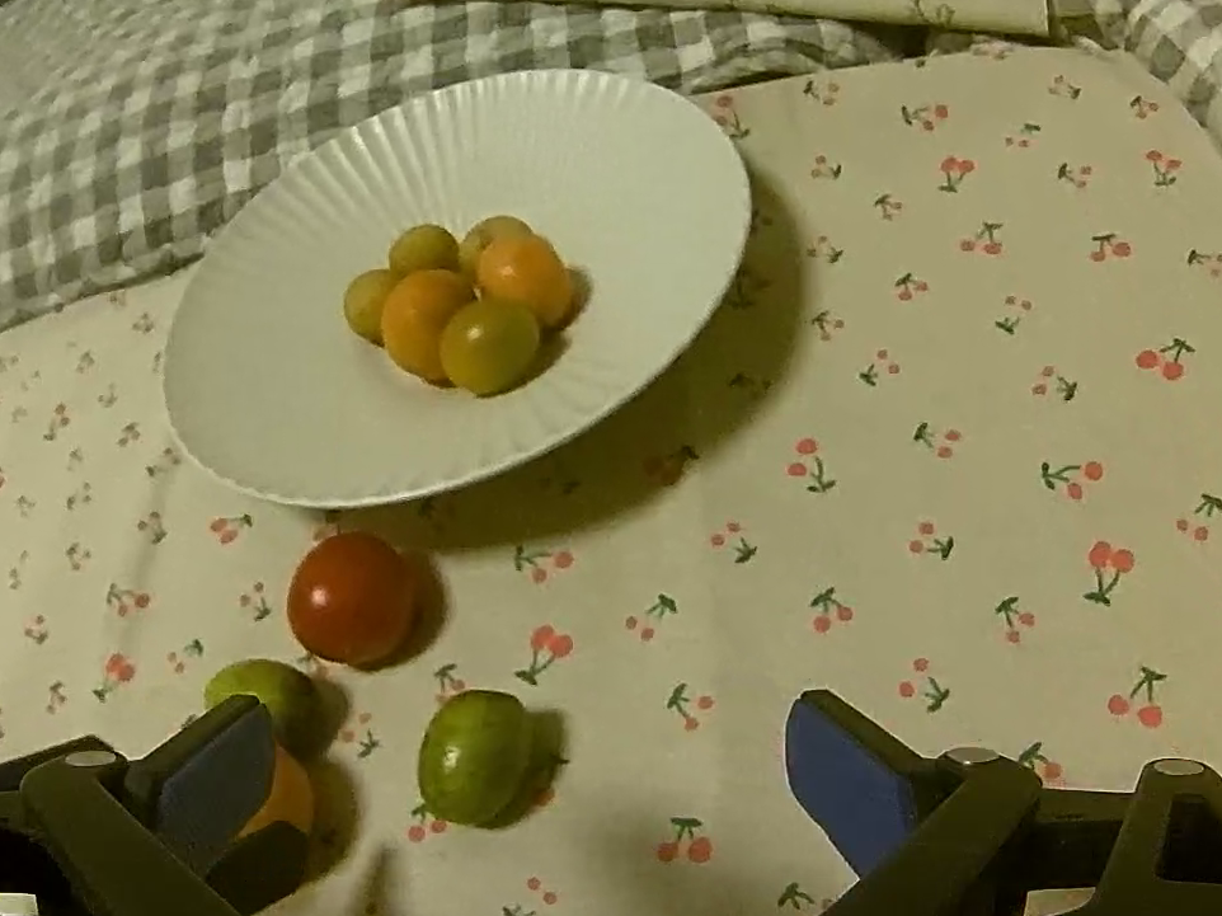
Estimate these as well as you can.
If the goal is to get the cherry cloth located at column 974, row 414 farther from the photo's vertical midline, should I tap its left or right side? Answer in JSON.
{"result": "left"}
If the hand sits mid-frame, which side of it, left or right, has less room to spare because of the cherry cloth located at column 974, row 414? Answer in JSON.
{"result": "right"}
